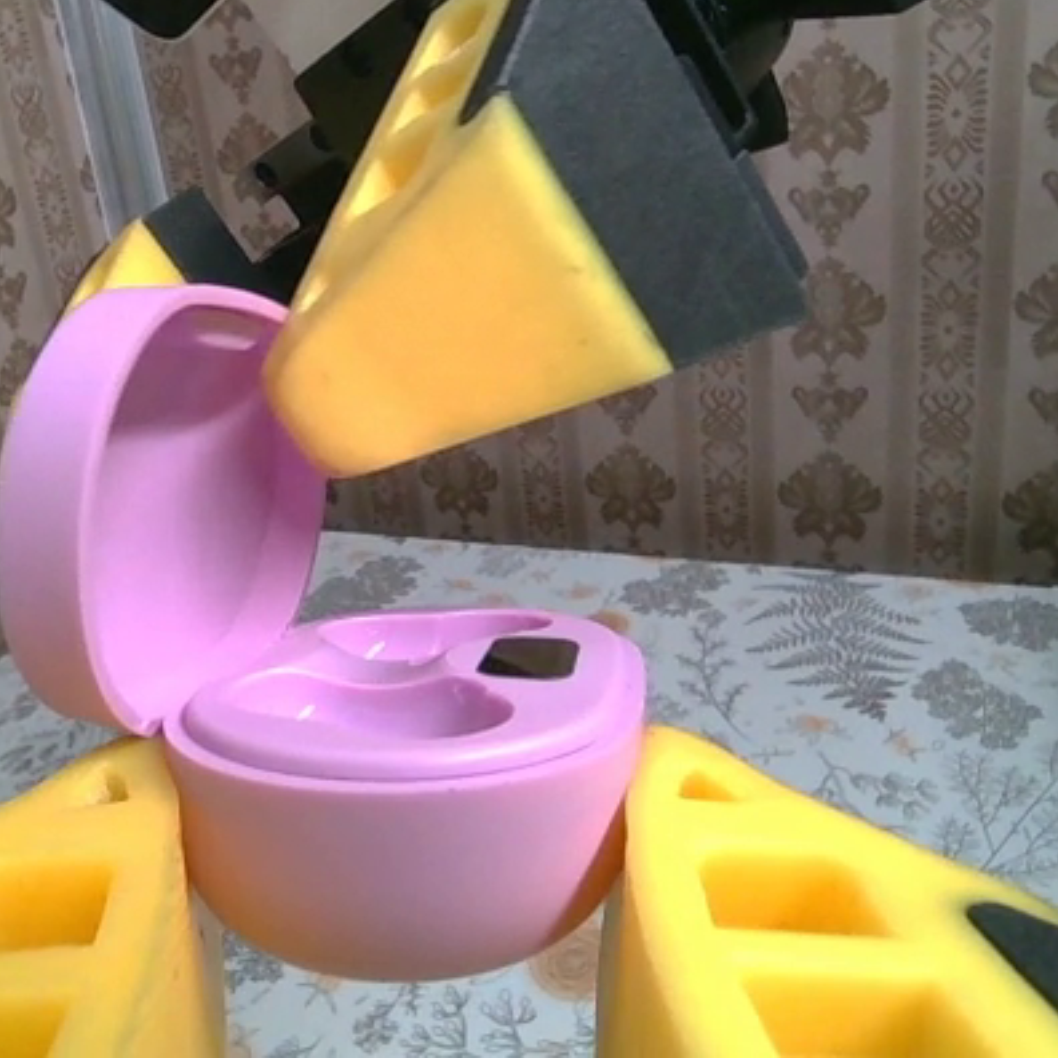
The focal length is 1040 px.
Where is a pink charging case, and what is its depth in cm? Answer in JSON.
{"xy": [402, 778], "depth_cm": 7.5}
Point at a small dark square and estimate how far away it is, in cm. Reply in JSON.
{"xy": [524, 655], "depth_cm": 9.6}
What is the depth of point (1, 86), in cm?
76.7
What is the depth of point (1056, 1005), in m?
0.058
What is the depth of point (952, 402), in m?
0.670
